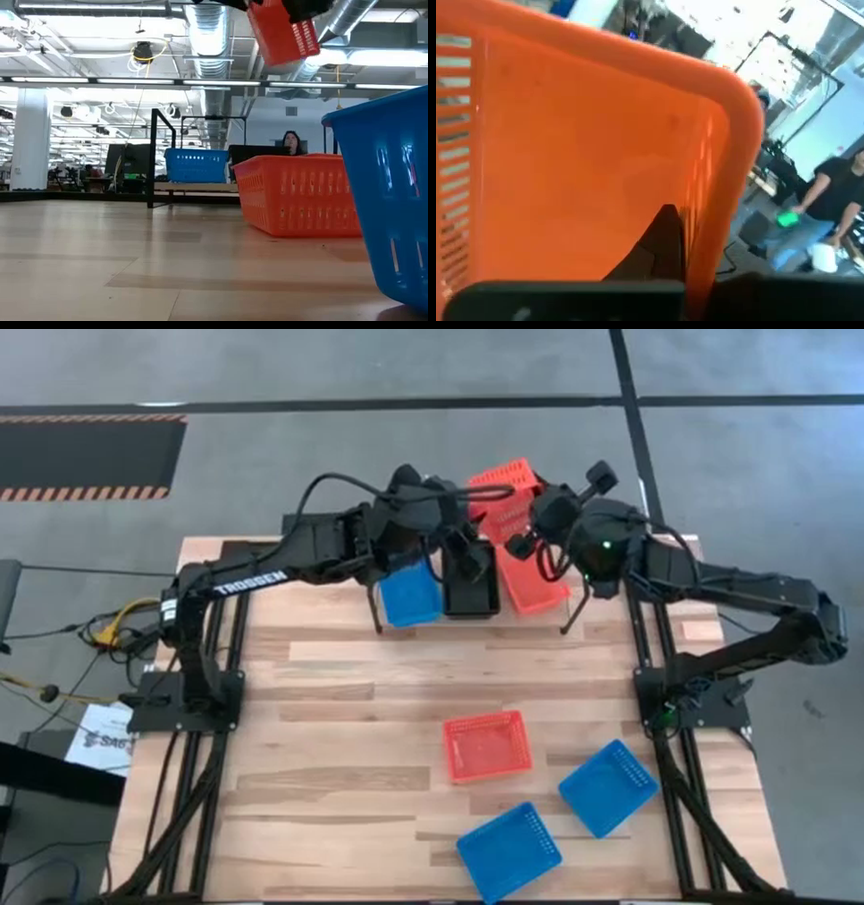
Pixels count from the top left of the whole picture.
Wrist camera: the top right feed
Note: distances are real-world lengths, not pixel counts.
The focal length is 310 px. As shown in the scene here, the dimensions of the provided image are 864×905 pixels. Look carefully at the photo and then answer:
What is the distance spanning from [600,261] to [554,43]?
0.145m

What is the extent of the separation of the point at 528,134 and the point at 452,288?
0.325 feet

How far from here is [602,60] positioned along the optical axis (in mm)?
62

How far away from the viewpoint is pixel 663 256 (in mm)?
67

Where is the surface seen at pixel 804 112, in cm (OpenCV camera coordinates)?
(184.4, -56.6, 374.2)

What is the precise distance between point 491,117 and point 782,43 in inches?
161.64

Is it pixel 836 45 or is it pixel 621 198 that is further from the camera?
pixel 836 45

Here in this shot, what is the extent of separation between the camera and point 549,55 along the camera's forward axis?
0.160 meters

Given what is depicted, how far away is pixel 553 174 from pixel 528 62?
6.1 centimetres

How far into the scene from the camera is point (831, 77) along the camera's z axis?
367.6 centimetres

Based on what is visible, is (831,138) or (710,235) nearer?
(710,235)

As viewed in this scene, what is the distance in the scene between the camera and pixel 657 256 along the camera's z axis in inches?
2.63

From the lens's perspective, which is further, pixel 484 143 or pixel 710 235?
pixel 484 143

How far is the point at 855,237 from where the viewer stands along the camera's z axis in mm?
2957

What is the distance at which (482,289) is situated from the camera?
0.108 feet

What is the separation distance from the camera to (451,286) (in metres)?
0.171

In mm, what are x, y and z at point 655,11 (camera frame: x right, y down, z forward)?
(65, -1734, 3626)
